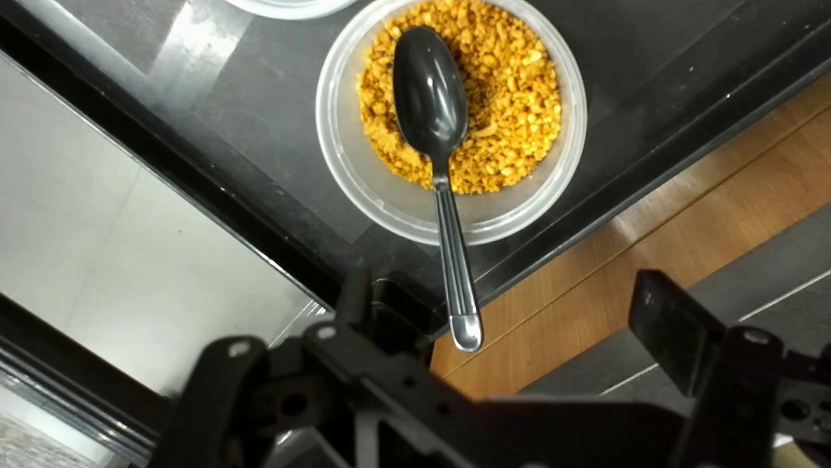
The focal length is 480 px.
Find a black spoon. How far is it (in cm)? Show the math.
Location: (446, 201)
Endpoints: (414, 28), (480, 346)
Size in the image = sqrt((480 - 414)^2 + (346 - 28)^2) = 325 px
True size: about 15.2 cm
Distance = focal length * true size / size in the image = 480 * 15.2 / 325 = 22.4 cm
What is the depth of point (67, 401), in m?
0.25
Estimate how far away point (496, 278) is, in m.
0.28
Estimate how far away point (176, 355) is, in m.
1.73
